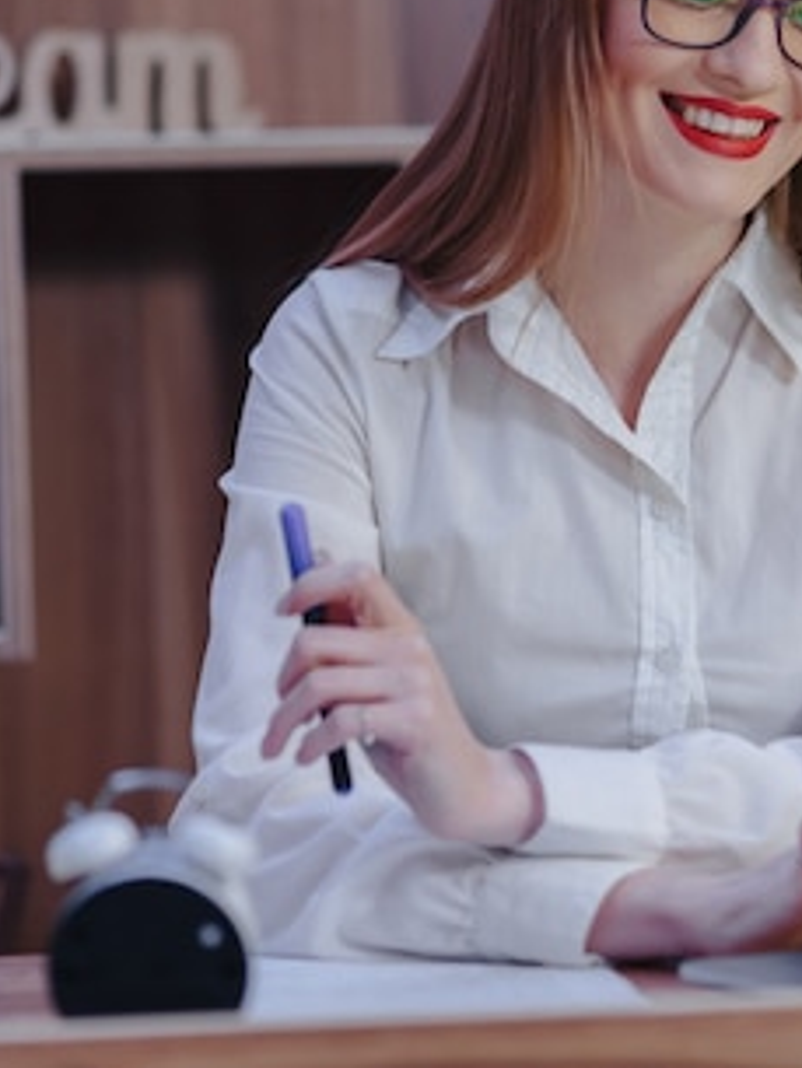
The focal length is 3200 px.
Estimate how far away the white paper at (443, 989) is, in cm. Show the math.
Edge pixels: (248, 989), (638, 989)
True size ≈ 18.0 cm
Size in pixels = 638 - 248 = 390 px
Distance from the camera = focal length · true size / size in pixels = 3200 · 18.0 / 390 = 147.7 cm
